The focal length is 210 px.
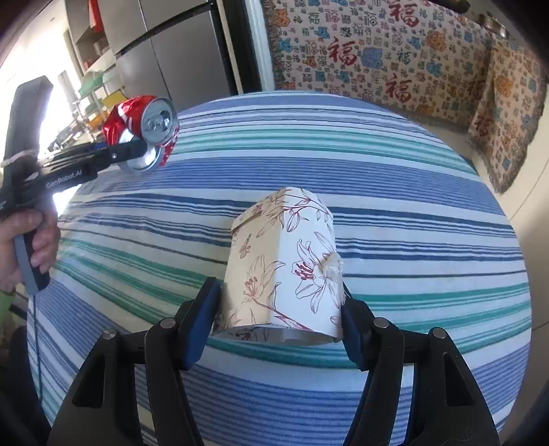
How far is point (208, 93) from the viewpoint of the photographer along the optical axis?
90.1 centimetres

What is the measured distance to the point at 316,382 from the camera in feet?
0.31

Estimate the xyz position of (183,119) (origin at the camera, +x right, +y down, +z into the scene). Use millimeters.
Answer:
(-153, -188, 310)

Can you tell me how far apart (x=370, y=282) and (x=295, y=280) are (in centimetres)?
6.6

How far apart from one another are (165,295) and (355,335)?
129 mm

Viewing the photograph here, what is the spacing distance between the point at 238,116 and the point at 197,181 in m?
0.14

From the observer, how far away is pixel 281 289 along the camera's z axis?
8.8 cm

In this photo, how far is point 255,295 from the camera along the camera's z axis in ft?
0.30

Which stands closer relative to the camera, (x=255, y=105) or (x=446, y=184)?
(x=446, y=184)

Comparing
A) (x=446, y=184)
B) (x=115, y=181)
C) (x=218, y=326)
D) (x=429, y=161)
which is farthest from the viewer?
(x=115, y=181)

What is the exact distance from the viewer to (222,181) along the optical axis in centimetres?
19.6

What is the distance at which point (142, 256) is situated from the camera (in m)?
0.16

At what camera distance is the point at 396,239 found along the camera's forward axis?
139mm

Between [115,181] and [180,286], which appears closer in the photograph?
[180,286]

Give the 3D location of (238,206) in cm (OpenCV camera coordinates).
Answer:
(-2.8, -1.8, 17.5)

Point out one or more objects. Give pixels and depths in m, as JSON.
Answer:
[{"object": "striped desk", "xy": [395, 178], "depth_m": 0.173}]

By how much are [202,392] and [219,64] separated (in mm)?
1091

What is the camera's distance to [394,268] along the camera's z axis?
12.8 cm
